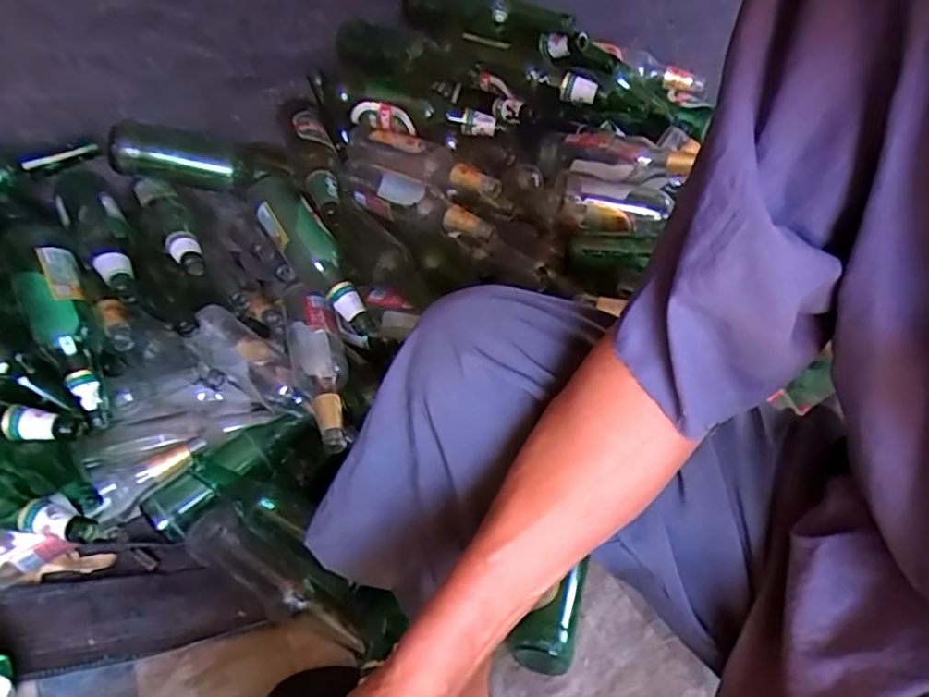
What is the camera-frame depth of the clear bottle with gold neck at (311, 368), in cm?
76.0
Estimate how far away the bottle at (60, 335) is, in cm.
68.8
